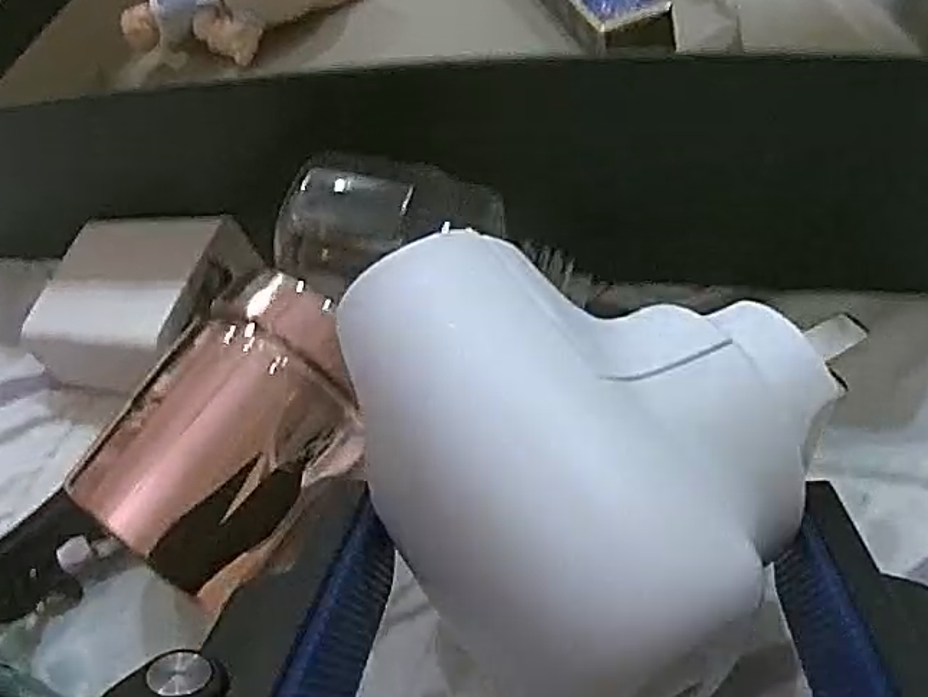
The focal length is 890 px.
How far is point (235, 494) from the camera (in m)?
0.12
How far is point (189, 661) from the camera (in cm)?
7.6
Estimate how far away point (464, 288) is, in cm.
9.9
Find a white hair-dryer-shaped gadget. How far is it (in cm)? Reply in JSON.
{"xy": [590, 493], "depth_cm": 8.5}
